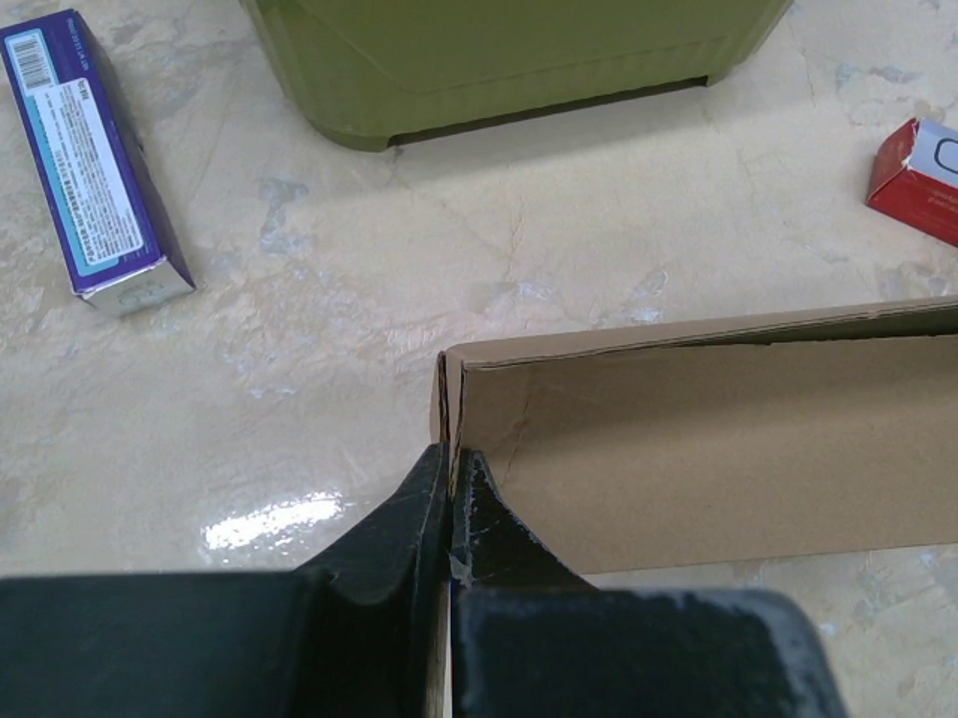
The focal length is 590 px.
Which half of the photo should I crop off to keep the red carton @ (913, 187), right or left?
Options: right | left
left
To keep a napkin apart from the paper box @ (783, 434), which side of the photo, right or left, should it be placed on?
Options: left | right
left
